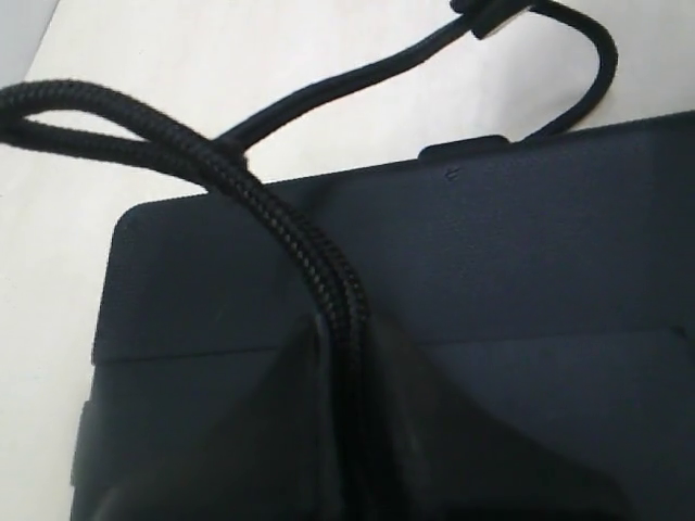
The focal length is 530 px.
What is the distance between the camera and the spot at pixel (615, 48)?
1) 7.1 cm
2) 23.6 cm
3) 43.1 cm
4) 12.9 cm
2

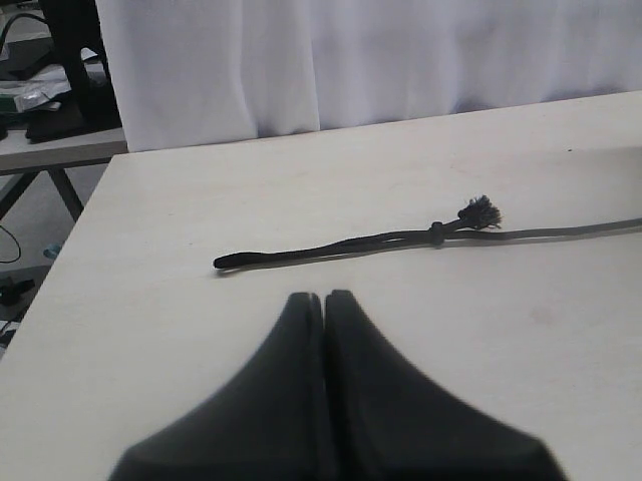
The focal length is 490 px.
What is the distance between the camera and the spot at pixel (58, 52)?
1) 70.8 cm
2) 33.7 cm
1

